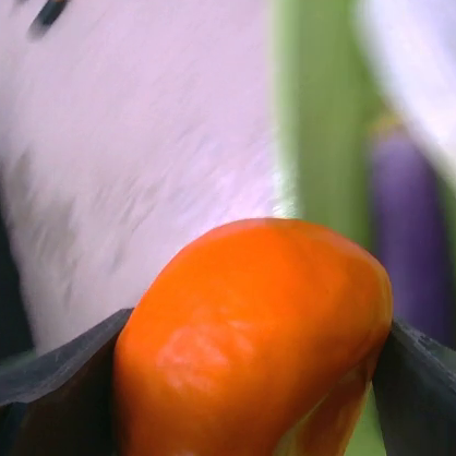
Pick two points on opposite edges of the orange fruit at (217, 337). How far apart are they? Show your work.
Real size ~ 6.0 cm
Opposite edges: (119, 337), (386, 337)
Size in pixels = 386 - 119 = 267 px
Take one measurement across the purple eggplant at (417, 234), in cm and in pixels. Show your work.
Real size ~ 3.4 cm
Opposite edges: (375, 241), (446, 230)
Size in pixels = sqrt((446 - 375)**2 + (241 - 230)**2) = 72 px
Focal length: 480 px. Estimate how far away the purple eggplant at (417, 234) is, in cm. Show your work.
Depth = focal length * real size / size in pixels = 480 * 3.4 / 72 = 22.7 cm
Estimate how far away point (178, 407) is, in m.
0.087
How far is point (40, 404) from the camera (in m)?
0.071
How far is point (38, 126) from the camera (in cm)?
49.0
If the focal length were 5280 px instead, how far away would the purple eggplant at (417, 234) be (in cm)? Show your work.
Depth = focal length * real size / size in pixels = 5280 * 3.4 / 72 = 249.3 cm
